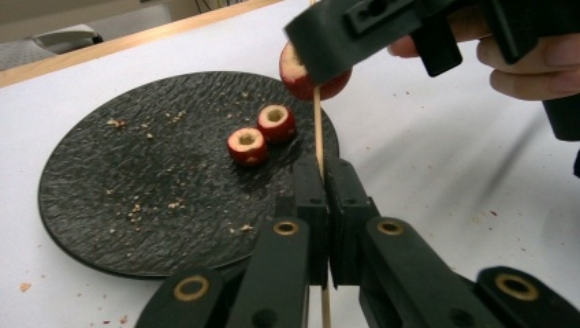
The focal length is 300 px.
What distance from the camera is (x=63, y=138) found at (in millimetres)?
221

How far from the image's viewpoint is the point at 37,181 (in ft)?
0.73

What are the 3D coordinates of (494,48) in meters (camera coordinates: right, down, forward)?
(0.105, -0.058, 0.149)

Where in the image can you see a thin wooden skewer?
(316, 129)

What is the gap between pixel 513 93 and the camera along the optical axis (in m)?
0.15

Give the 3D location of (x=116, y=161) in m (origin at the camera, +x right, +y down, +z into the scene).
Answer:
(-0.127, -0.001, 0.218)

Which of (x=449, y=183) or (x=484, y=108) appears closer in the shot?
(x=449, y=183)

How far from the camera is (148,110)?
259 mm

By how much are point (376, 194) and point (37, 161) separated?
0.881 feet

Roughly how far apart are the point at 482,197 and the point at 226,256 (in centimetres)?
18.5

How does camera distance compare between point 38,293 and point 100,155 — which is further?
point 100,155

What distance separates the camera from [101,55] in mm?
379

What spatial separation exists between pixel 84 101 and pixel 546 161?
0.42 m

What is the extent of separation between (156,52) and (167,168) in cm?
21.7

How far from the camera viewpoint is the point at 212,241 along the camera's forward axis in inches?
6.72

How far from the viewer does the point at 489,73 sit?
0.34 metres

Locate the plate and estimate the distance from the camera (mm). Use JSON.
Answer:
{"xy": [137, 178], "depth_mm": 210}

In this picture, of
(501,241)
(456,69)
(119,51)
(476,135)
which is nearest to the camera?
(501,241)

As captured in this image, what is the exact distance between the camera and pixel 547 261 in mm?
180
